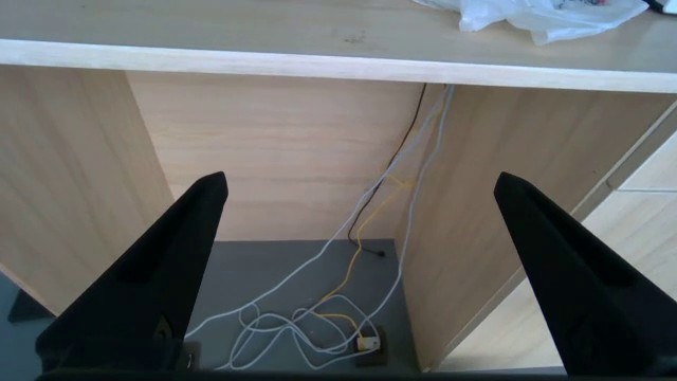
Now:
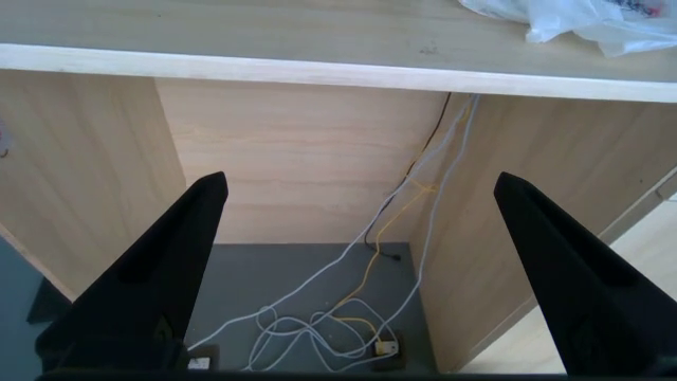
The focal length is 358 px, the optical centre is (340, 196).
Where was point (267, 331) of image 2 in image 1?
[249, 328]
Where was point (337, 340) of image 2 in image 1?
[319, 336]
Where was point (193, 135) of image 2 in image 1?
[169, 132]
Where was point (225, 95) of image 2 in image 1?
[200, 92]
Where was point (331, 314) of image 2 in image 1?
[313, 311]
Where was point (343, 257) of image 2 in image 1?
[322, 253]
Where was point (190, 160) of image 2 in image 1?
[168, 158]
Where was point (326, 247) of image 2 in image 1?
[310, 243]
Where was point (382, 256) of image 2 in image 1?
[366, 252]
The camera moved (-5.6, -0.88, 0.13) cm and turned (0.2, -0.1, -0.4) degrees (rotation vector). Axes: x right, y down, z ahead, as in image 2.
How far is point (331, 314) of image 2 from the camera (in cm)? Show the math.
In image 1: (313, 311)
Lens distortion: small
With the camera's turn undone = (313, 311) rotated by (-0.2, 0.1, 0.4) degrees = (313, 312)
Parallax in x = 313 − 331 = -18 px
Pixels from centre = 313 − 340 = -27 px
Depth = (focal length × move right − pixels from centre × move ahead) / parallax = (358 × (-5.6) − (-27) × 0.13) / (-18) = (-2004.8 − (-3.51)) / (-18) = -2001.29 / (-18) = 111.2 cm
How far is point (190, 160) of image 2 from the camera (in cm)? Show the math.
In image 1: (168, 158)
Lens distortion: small
With the camera's turn undone = (168, 158) rotated by (-0.2, 0.1, 0.4) degrees = (169, 158)
Parallax in x = 169 − 190 = -21 px
Pixels from centre = 169 − 340 = -171 px
Depth = (focal length × move right − pixels from centre × move ahead) / parallax = (358 × (-5.6) − (-171) × 0.13) / (-21) = (-2004.8 − (-22.23)) / (-21) = -1982.57 / (-21) = 94.4 cm
